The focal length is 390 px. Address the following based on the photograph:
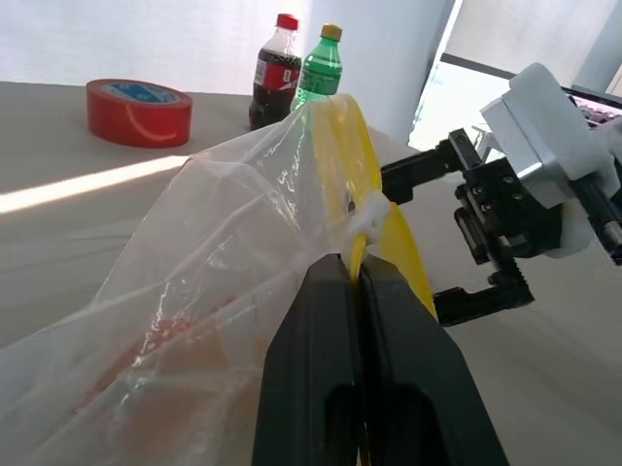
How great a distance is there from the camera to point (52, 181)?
31.5 cm

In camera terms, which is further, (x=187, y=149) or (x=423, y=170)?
(x=187, y=149)

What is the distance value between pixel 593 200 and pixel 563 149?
0.073 ft

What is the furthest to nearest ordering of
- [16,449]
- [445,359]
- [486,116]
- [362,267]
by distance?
[486,116] > [16,449] > [362,267] > [445,359]

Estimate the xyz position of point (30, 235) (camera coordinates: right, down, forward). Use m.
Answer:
(-0.185, 0.000, 0.250)

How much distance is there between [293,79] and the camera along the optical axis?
53.2 cm

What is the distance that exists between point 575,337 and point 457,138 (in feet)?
0.637

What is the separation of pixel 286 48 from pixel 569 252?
44.9 centimetres

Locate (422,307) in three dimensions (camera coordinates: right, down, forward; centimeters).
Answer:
(2.1, 1.3, 7.1)

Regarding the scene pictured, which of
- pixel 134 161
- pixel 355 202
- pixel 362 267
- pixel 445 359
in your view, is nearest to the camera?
pixel 445 359

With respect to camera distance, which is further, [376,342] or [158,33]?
[158,33]

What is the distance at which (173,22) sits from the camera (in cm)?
77.3

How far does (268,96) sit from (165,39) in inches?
16.02

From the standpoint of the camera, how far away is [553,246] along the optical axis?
186 mm

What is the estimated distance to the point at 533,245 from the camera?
0.612 ft

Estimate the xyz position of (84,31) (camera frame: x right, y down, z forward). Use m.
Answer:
(-0.413, -0.373, 0.689)

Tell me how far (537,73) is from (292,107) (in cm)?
48.1

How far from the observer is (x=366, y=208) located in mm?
99

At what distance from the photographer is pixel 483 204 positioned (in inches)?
7.45

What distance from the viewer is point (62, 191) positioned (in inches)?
11.97

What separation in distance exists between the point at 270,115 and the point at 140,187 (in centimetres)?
26.3

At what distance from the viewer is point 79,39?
0.690 metres

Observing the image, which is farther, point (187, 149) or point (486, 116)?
point (187, 149)
